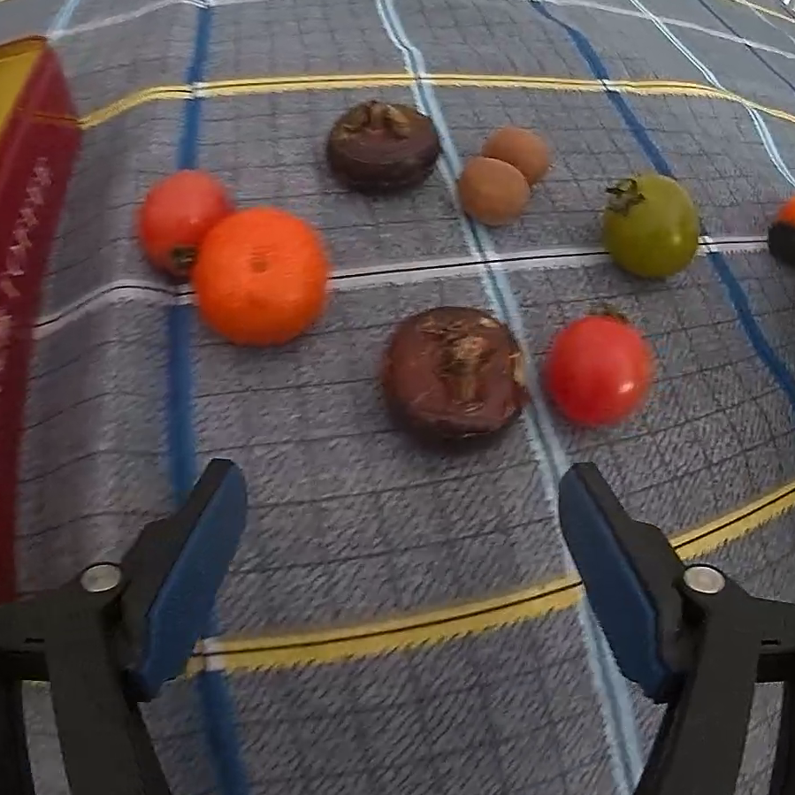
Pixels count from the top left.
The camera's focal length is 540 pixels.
Q: A person facing toward the camera: which side of the red tomato near [599, 370] is the dark brown mangosteen on for them, right or left?
A: Right
Q: To bring the green fruit near [652, 226] to the middle of the view, should the viewport pan right or left?
A: Right
Q: After a 90-degree counterclockwise rotation of the image, is the dark brown mangosteen positioned above or below the green fruit near [652, 226]?
A: Below
